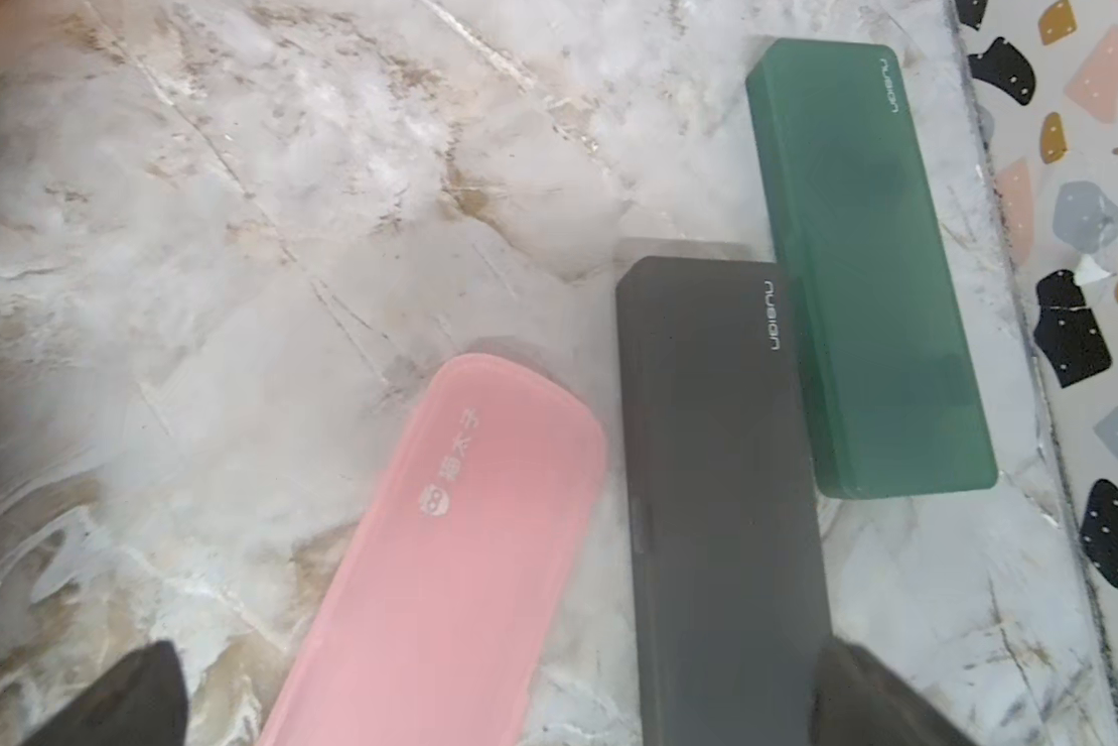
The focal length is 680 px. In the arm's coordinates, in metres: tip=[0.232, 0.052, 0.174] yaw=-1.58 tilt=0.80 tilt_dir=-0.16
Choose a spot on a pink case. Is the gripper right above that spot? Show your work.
Pink case: at (390, 735)
Going straight down, the gripper lands at: (433, 597)
Offset right in the picture ≈ -0.013 m
Offset up in the picture ≈ -0.040 m
Picture right, in the arm's axes = (cos(yaw), sin(yaw)) = (cos(-1.58), sin(-1.58)) = (-0.009, -1.000)
Picture up, in the arm's axes = (-sin(yaw), cos(yaw)) = (1.000, -0.009)
Move = offset right * picture right + offset up * picture up = -0.013 * (-0.009, -1.000) + (-0.040) * (1.000, -0.009) = (-0.040, 0.013) m
New position = tip + move = (0.232, 0.052) + (-0.040, 0.013) = (0.192, 0.065) m
Distance to move = sqrt((-0.040)^2 + 0.013^2) = 0.042 m
Lined up (within 0.02 m)? 0.042 >= 0.02, so no
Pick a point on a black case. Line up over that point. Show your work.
Black case: at (732, 600)
Going straight down, the gripper lands at: (433, 597)
Offset right in the picture ≈ 0.109 m
Offset up in the picture ≈ -0.001 m
Picture right, in the arm's axes = (cos(yaw), sin(yaw)) = (cos(-1.58), sin(-1.58)) = (-0.009, -1.000)
Picture up, in the arm's axes = (-sin(yaw), cos(yaw)) = (1.000, -0.009)
Move = offset right * picture right + offset up * picture up = 0.109 * (-0.009, -1.000) + (-0.001) * (1.000, -0.009) = (-0.002, -0.109) m
New position = tip + move = (0.232, 0.052) + (-0.002, -0.109) = (0.230, -0.057) m
Distance to move = sqrt((-0.002)^2 + (-0.109)^2) = 0.109 m
Lined up already (within 0.02 m)? 0.109 >= 0.02, so no
